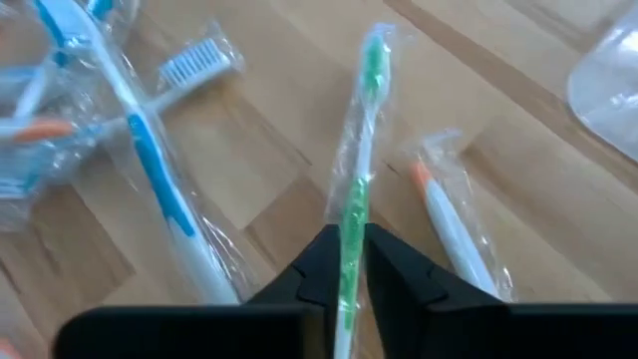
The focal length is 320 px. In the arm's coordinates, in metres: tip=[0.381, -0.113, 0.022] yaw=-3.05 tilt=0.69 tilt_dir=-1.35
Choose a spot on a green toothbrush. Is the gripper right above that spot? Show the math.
Green toothbrush: at (354, 214)
Spot straight below the gripper: (357, 245)
Offset right in the image ≈ -0.002 m
Offset up in the image ≈ 0.012 m
Image right, in the arm's axes = (cos(yaw), sin(yaw)) = (cos(-3.05), sin(-3.05)) = (-0.996, -0.091)
Image up, in the arm's axes = (-sin(yaw), cos(yaw)) = (0.091, -0.996)
Move = offset right * image right + offset up * image up = -0.002 * (-0.996, -0.091) + 0.012 * (0.091, -0.996) = (0.003, -0.012) m
Goal = tip + move = (0.381, -0.113) + (0.003, -0.012) = (0.384, -0.125) m
Distance to move = sqrt(0.003^2 + (-0.012)^2) = 0.012 m
Lined up (within 0.02 m)? 0.012 < 0.02, so yes
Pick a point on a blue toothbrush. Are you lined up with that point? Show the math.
Blue toothbrush: at (151, 150)
Spot straight below the gripper: (357, 245)
Offset right in the image ≈ -0.086 m
Offset up in the image ≈ 0.037 m
Image right, in the arm's axes = (cos(yaw), sin(yaw)) = (cos(-3.05), sin(-3.05)) = (-0.996, -0.091)
Image up, in the arm's axes = (-sin(yaw), cos(yaw)) = (0.091, -0.996)
Move = offset right * image right + offset up * image up = -0.086 * (-0.996, -0.091) + 0.037 * (0.091, -0.996) = (0.089, -0.029) m
Goal = tip + move = (0.381, -0.113) + (0.089, -0.029) = (0.470, -0.142) m
Distance to move = sqrt(0.089^2 + (-0.029)^2) = 0.094 m
Lined up (within 0.02 m)? 0.094 >= 0.02, so no
